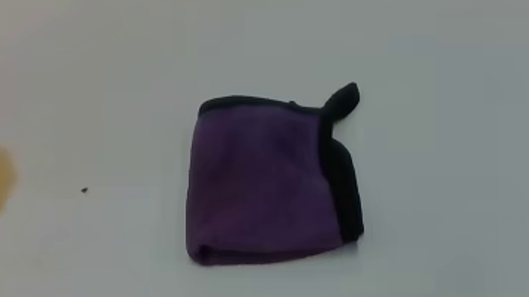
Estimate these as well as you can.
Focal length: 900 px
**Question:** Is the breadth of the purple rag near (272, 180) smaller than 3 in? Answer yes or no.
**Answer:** No

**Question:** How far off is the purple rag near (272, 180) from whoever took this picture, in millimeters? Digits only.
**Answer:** 578

